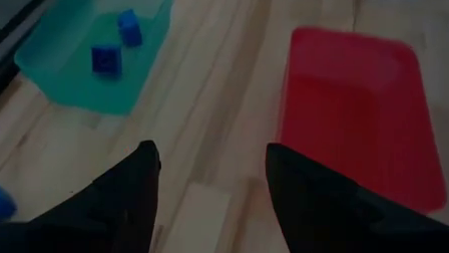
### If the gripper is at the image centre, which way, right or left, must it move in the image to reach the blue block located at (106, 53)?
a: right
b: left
b

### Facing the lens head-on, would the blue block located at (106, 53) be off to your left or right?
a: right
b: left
a

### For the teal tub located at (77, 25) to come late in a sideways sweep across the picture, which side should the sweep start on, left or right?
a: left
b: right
b

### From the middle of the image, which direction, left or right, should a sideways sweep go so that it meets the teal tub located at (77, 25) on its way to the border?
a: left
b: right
a

